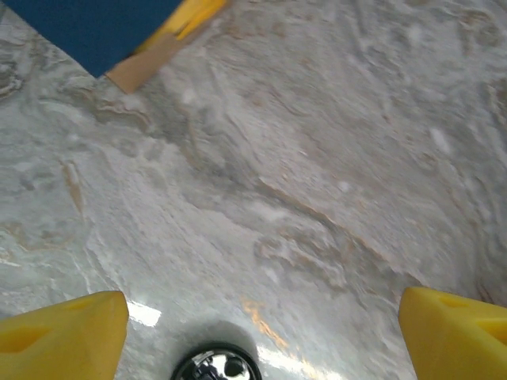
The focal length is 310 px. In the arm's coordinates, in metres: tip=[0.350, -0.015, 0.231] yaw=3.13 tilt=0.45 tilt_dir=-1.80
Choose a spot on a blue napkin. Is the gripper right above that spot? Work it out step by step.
Blue napkin: pixel (97, 32)
Going straight down, the gripper lands at: (238, 224)
Offset right in the image ≈ -0.107 m
Offset up in the image ≈ 0.152 m
Image right, in the arm's axes = (cos(yaw), sin(yaw)) = (cos(3.13), sin(3.13)) = (-1.000, 0.012)
Image up, in the arm's axes = (-sin(yaw), cos(yaw)) = (-0.012, -1.000)
Move = offset right × image right + offset up × image up = -0.107 × (-1.000, 0.012) + 0.152 × (-0.012, -1.000) = (0.105, -0.153) m
Target = tip + move = (0.350, -0.015) + (0.105, -0.153) = (0.455, -0.168) m
Length of the move = √(0.105² + (-0.153)²) = 0.186 m
Lined up (within 0.02 m)? 0.186 ≥ 0.02, so no
